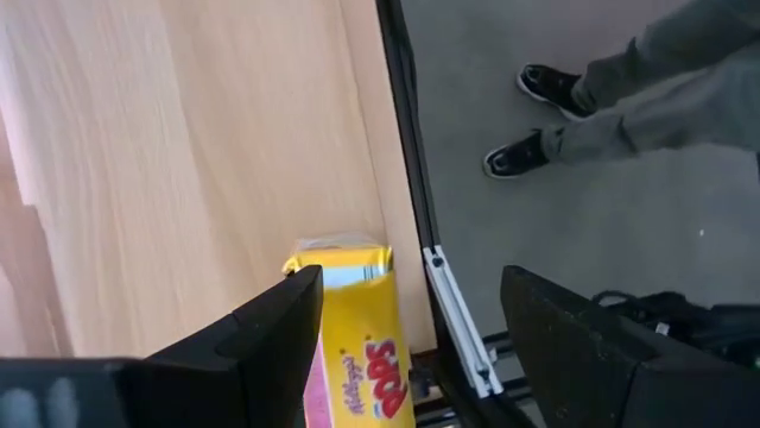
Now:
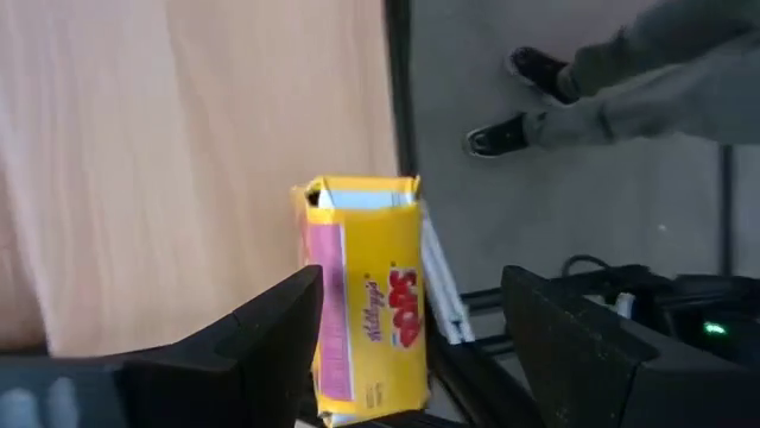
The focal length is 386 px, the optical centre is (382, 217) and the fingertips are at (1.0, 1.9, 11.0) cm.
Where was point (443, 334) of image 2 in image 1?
[471, 385]
